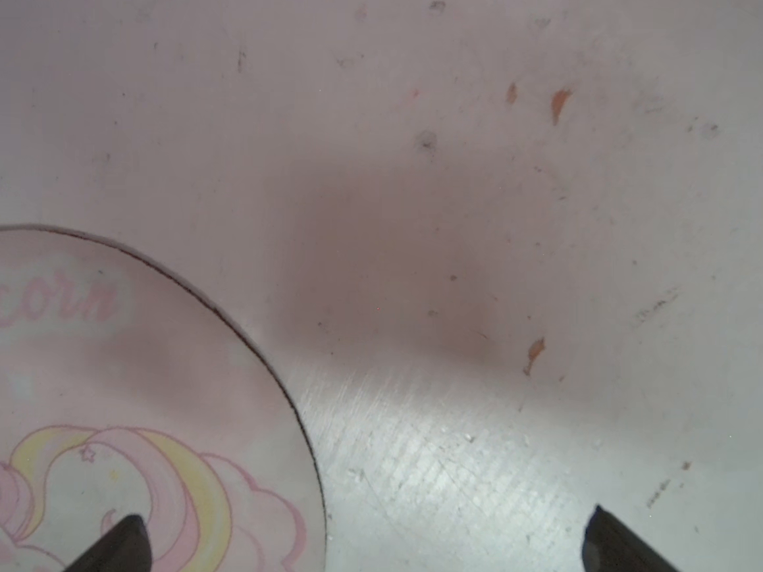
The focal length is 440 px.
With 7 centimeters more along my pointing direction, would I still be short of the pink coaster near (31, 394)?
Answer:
no
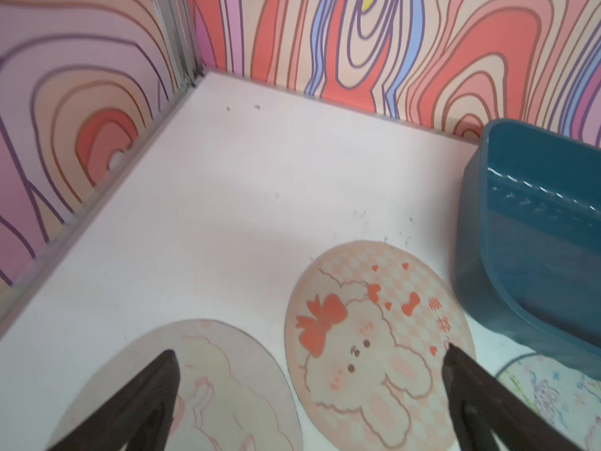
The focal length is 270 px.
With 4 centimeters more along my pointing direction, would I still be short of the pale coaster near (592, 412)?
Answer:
yes
